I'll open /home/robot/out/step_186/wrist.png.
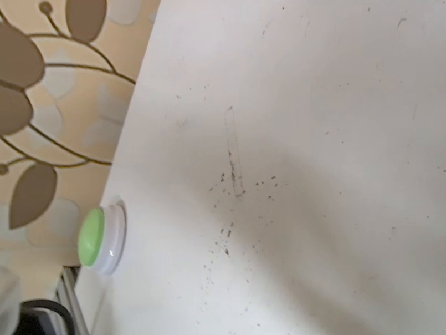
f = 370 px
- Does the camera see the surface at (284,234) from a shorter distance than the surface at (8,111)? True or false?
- True
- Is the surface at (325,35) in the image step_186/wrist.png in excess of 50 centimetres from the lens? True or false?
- False
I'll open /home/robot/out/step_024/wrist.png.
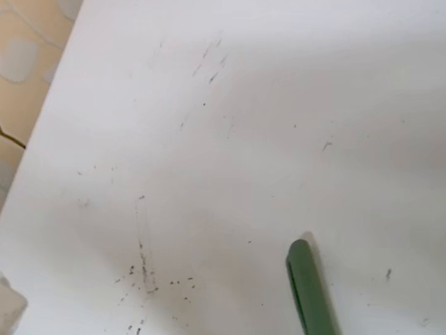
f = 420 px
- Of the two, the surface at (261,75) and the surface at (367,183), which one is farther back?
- The surface at (261,75)
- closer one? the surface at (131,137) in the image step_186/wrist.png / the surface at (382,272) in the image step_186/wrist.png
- The surface at (382,272) in the image step_186/wrist.png
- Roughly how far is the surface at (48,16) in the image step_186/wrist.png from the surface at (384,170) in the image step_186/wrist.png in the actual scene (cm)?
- Roughly 55.2 centimetres
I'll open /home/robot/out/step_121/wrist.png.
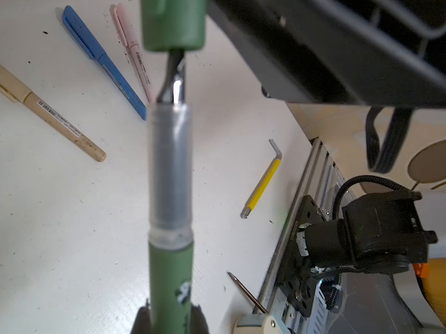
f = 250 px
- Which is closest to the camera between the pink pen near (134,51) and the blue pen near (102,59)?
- The blue pen
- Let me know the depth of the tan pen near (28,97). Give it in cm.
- Roughly 18.5 centimetres
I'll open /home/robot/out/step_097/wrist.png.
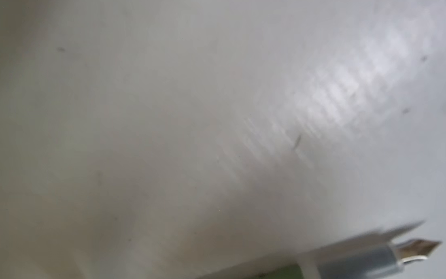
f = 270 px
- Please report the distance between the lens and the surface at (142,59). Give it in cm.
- Roughly 6.8 centimetres
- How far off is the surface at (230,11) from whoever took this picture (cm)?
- Roughly 6.5 centimetres
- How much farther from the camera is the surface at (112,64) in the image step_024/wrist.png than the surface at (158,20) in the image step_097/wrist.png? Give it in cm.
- 40.9 centimetres
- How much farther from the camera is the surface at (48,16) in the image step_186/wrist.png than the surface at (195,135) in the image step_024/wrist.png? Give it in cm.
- 23.3 centimetres
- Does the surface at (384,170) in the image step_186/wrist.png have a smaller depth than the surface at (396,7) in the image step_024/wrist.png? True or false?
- True
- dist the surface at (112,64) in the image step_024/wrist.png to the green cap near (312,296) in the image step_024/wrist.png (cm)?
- Roughly 34.8 centimetres
